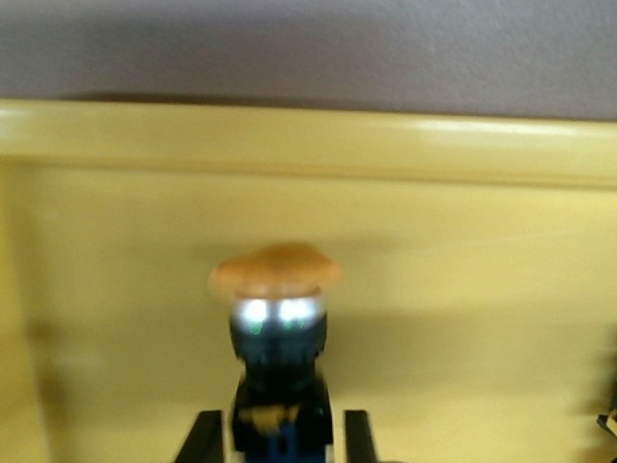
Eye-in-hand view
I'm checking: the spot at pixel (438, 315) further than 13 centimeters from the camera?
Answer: Yes
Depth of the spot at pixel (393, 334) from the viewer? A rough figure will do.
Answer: 18 centimeters
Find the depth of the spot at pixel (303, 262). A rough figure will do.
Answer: 17 centimeters
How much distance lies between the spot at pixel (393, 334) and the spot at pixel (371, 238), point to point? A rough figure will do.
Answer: 4 centimeters
